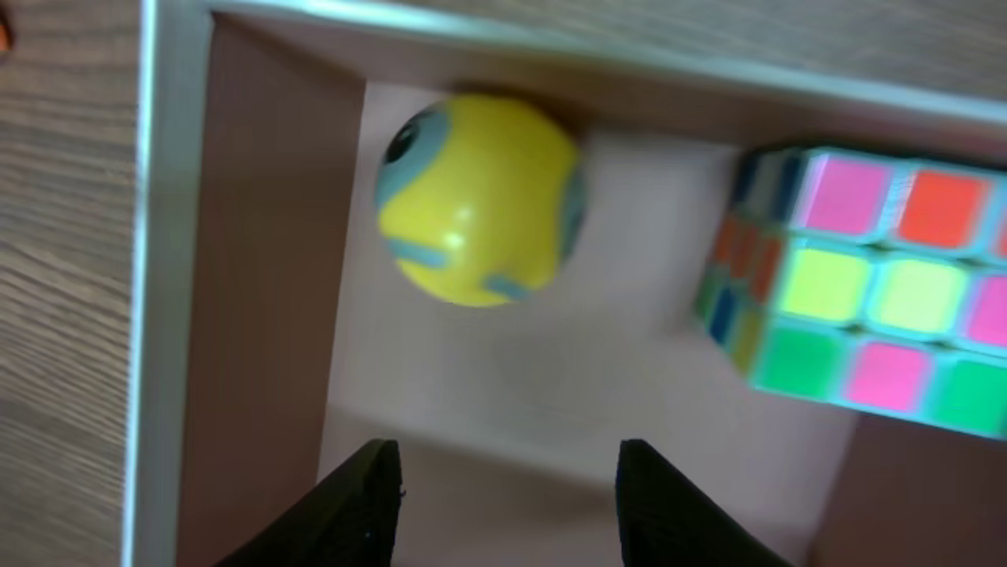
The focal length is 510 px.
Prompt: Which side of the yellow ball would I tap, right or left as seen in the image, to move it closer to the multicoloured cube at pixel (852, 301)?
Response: Left.

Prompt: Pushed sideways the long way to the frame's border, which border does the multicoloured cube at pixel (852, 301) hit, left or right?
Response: Left.

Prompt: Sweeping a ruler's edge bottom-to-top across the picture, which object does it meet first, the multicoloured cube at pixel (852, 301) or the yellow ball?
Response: The multicoloured cube.

